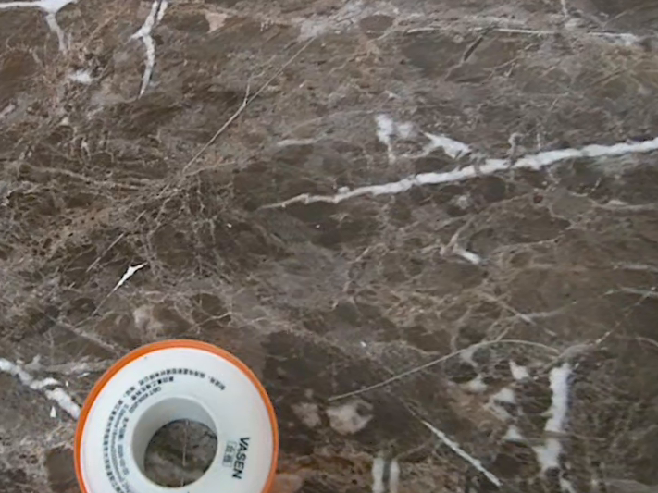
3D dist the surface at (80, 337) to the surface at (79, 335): 1 mm
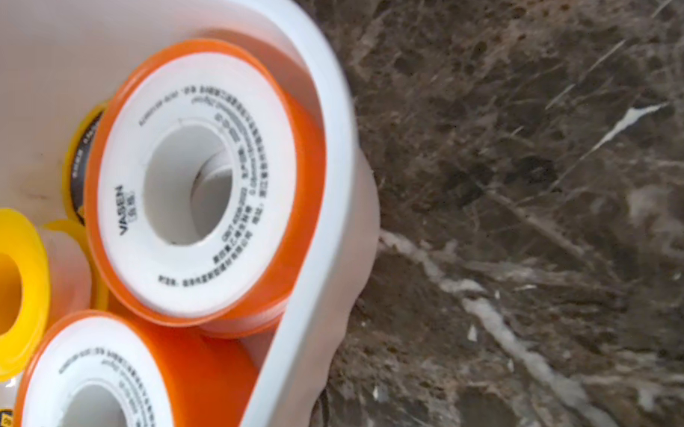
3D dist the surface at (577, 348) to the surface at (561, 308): 11 mm
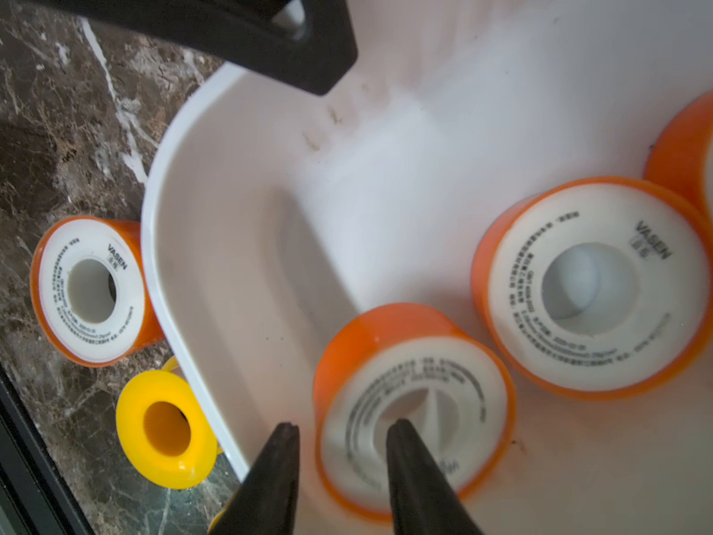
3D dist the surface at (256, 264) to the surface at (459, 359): 92 mm
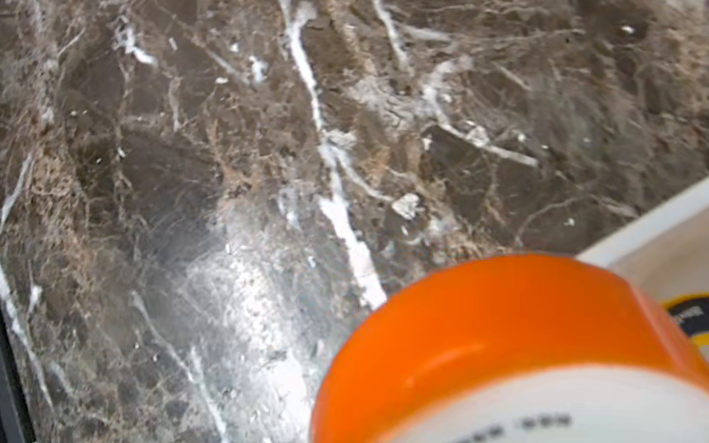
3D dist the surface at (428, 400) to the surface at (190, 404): 208 mm
